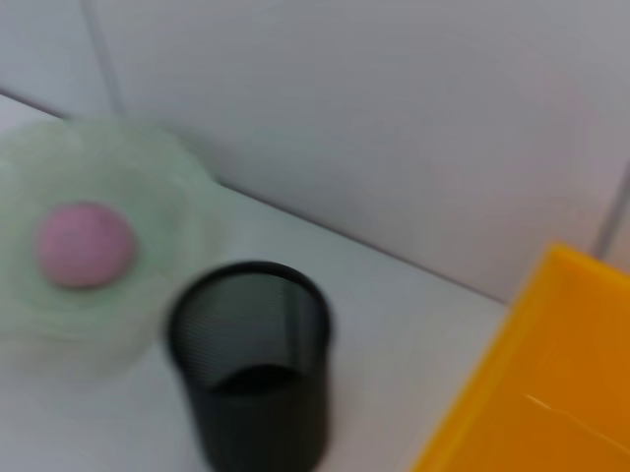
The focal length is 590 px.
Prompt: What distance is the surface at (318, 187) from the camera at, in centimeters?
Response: Around 46.5 cm

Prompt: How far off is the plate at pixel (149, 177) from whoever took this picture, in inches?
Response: Around 19.6 in

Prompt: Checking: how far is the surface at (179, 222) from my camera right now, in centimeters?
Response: Around 46.0 cm

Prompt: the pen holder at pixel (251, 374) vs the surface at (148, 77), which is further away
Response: The surface at (148, 77)

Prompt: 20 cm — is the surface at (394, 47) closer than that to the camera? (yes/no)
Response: No

